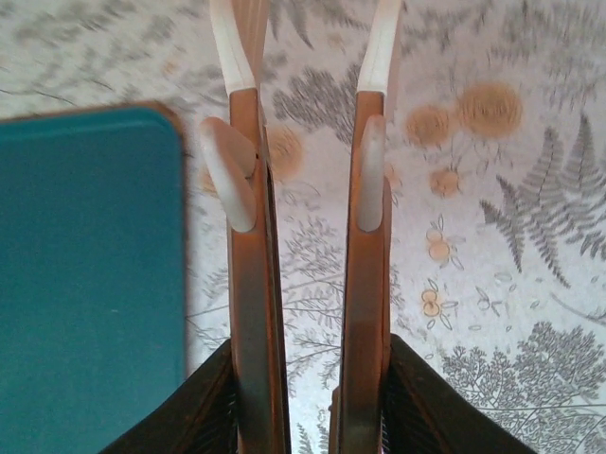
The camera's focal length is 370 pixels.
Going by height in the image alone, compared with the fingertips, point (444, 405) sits lower.
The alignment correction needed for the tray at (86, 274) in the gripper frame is 15.6 cm to the left and 7.2 cm down.
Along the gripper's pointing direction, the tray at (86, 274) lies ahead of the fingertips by 14.4 cm.
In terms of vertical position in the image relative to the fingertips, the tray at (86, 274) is further up.
